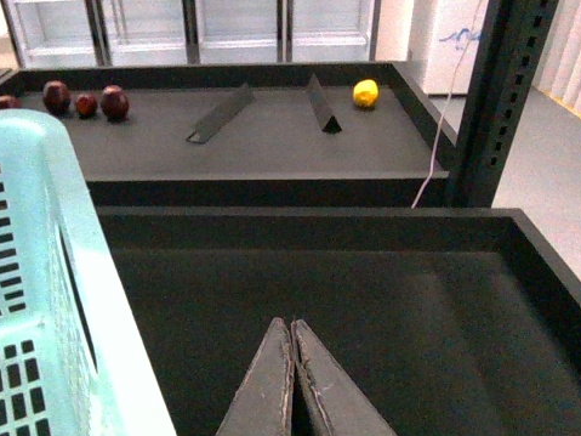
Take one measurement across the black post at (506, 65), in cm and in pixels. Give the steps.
True size: about 8.1 cm
Endpoints: (476, 55), (533, 74)
Size in the image = sqrt((533 - 476)^2 + (74 - 55)^2) = 60 px
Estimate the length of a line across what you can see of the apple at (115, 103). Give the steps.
True size: about 8.7 cm
Endpoints: (115, 86), (115, 120)
Size in the image = 120 - 86 = 34 px
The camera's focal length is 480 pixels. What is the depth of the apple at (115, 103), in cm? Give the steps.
Depth = focal length * true size / size in the image = 480 * 8.7 / 34 = 122.8 cm
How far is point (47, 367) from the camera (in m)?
0.387
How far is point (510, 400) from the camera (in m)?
0.552
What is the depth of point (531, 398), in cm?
55.3
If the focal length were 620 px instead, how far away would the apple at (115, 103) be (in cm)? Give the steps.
Depth = focal length * true size / size in the image = 620 * 8.7 / 34 = 158.6 cm
